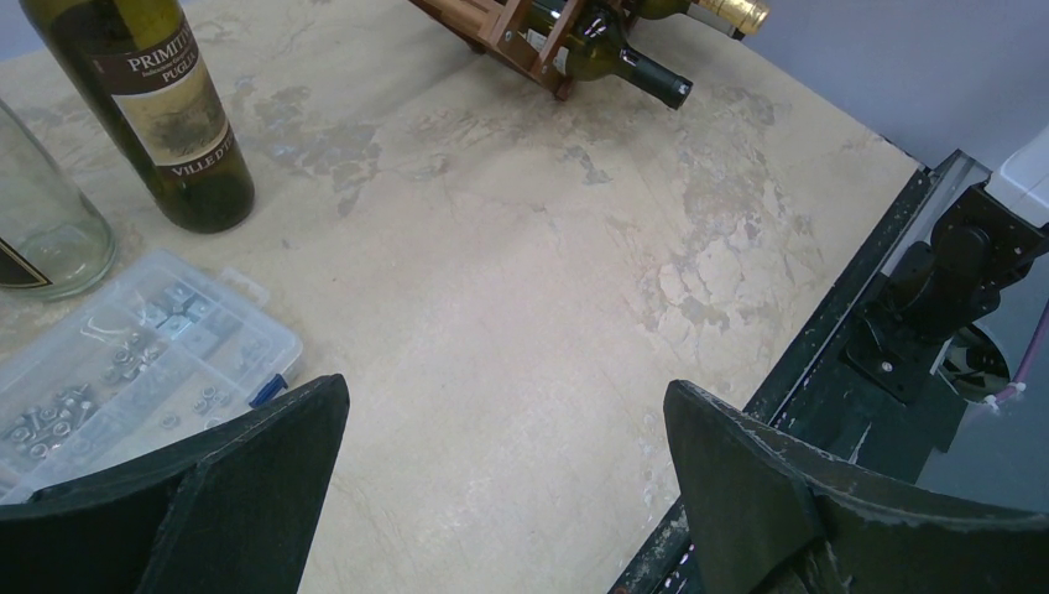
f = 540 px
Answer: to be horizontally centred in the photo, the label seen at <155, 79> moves right.
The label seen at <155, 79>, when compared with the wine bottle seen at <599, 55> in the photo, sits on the left.
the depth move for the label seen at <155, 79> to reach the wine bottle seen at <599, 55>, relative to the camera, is farther
